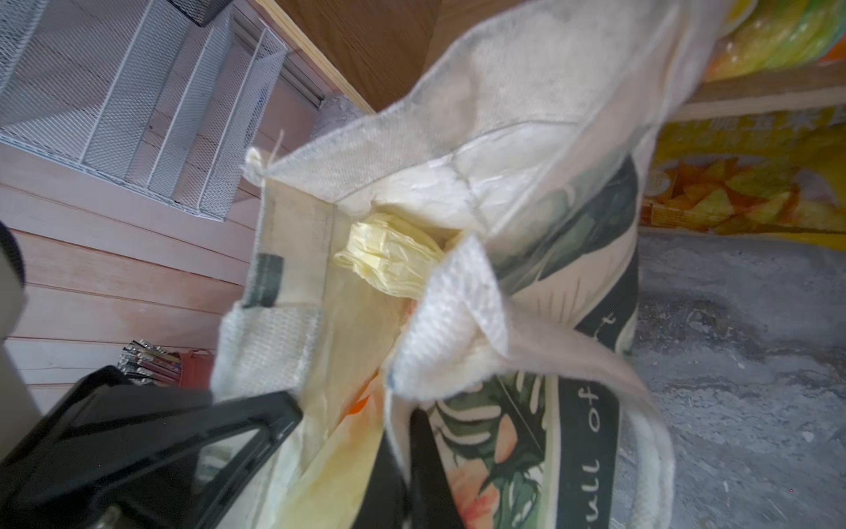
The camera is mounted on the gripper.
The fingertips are 24 centimeters off the table.
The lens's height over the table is 33 centimeters.
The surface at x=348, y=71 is 22 centimeters above the table.
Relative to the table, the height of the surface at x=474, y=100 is 27 centimeters.
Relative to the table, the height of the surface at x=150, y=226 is 14 centimeters.
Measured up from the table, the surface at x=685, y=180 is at 4 centimeters.
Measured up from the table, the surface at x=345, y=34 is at 23 centimeters.
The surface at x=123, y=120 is 24 centimeters above the table.
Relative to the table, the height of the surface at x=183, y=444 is 27 centimeters.
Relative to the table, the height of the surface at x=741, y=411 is 0 centimeters.
